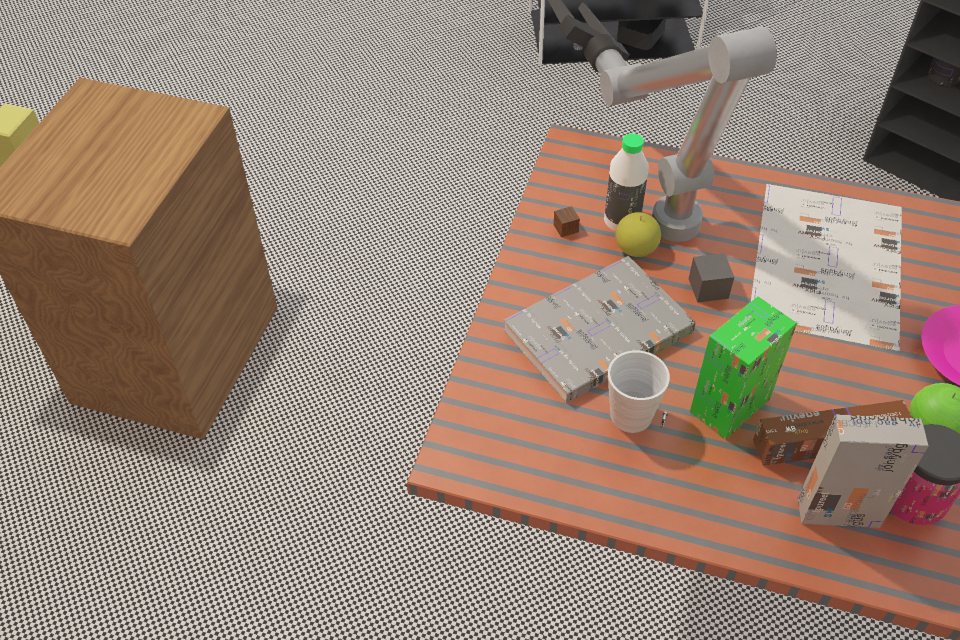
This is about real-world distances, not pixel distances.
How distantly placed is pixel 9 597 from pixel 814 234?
1.741 metres

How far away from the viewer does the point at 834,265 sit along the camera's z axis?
1.564m

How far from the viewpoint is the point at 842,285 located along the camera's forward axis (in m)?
1.539

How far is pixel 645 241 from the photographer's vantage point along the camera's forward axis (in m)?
1.535

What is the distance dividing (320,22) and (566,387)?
2406 millimetres

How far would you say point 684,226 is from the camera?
1.572m

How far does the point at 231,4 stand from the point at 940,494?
296.3 centimetres

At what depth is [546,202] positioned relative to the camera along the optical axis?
1655 millimetres

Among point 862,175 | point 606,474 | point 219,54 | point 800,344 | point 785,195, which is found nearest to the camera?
point 606,474

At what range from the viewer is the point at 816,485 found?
4.038 ft

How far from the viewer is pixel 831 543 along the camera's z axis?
50.08 inches

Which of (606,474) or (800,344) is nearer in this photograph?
(606,474)

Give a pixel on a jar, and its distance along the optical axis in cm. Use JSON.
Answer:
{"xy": [932, 479], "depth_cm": 121.3}

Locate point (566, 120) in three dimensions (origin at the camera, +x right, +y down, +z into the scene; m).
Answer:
(0.259, -0.598, 3.123)

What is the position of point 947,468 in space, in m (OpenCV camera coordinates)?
(0.545, 0.173, 1.215)

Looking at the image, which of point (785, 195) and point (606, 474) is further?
point (785, 195)

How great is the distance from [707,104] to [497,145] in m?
1.723

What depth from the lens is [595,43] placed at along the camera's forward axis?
1.735m
